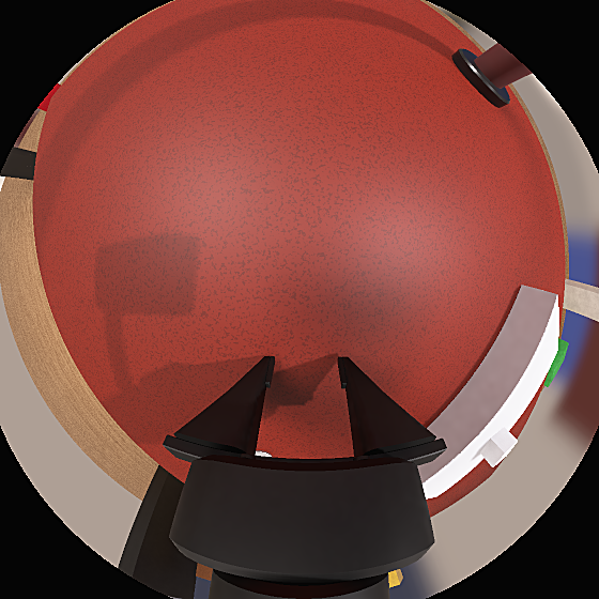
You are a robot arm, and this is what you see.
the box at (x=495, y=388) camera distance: 11 cm.
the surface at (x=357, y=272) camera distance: 11 cm.
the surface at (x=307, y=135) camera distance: 9 cm.
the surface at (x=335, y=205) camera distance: 10 cm.
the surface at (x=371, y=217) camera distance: 10 cm.
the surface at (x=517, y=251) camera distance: 11 cm.
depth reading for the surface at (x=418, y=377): 13 cm.
